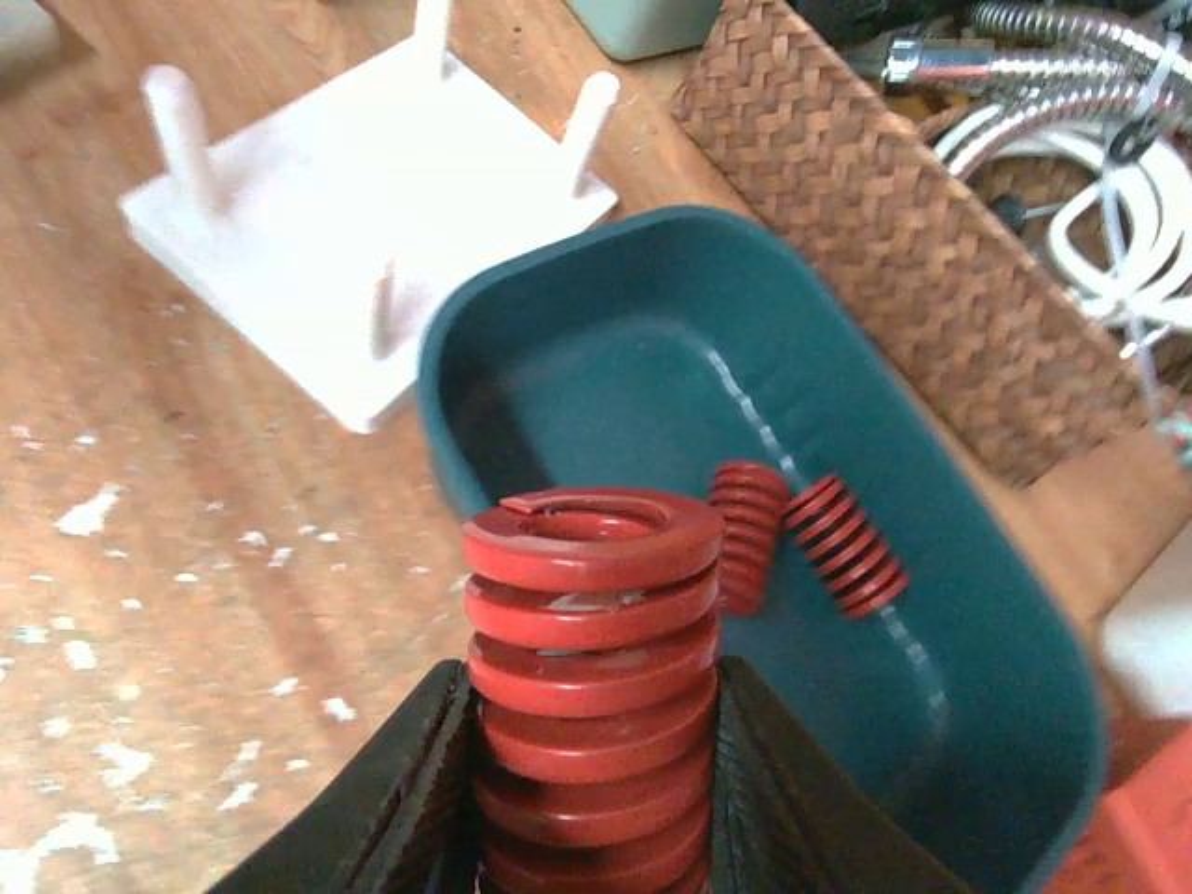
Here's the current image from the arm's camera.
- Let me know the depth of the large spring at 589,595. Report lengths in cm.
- approximately 7.3 centimeters
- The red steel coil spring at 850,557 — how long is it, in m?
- approximately 0.052 meters
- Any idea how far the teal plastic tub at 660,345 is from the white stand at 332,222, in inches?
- approximately 5.6 inches
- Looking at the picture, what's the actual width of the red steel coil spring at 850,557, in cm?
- approximately 2.7 centimeters
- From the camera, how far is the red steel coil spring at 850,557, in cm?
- approximately 27.9 centimeters
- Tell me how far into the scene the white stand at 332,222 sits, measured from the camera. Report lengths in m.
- approximately 0.277 meters
